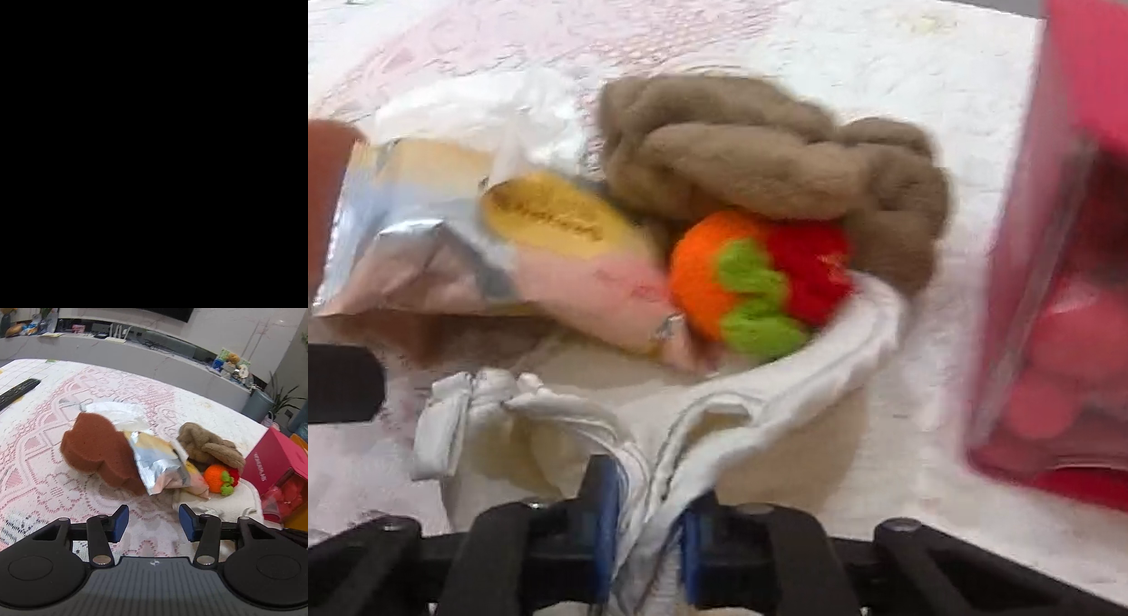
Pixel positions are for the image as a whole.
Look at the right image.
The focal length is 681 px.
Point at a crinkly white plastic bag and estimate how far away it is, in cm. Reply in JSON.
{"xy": [480, 103], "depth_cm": 30.7}
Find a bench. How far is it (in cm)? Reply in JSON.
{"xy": [498, 21], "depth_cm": 47.4}
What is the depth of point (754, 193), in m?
0.189
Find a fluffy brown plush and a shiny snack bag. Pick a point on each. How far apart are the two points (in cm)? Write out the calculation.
Fluffy brown plush: at (771, 157), depth ~ 18.7 cm
Shiny snack bag: at (490, 248), depth ~ 19.0 cm
Gap in the image plane ~ 8.4 cm
Depth gap = 19.0 - 18.7 = 0.3 cm
Distance = sqrt(gap in the image plane**2 + depth gap**2) = sqrt(8.4**2 + 0.3**2) = 8.4 cm
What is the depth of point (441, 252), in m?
0.187
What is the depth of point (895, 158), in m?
0.208
